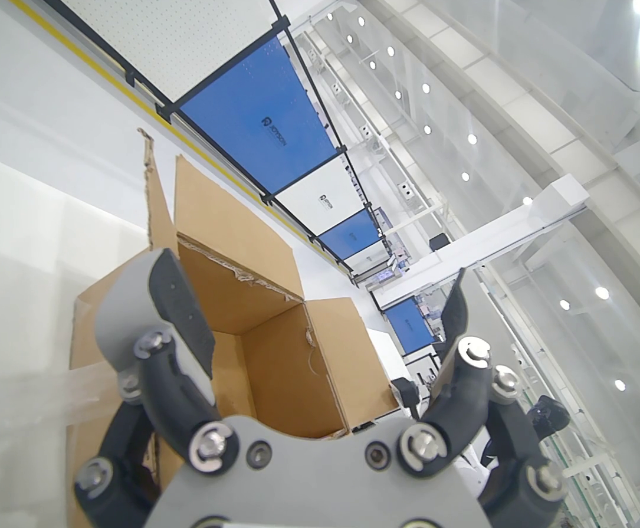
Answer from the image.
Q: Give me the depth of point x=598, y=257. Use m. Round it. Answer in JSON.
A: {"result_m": 4.8}
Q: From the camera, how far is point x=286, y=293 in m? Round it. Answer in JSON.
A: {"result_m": 0.5}
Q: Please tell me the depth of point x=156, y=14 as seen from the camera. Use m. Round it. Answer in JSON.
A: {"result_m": 1.6}
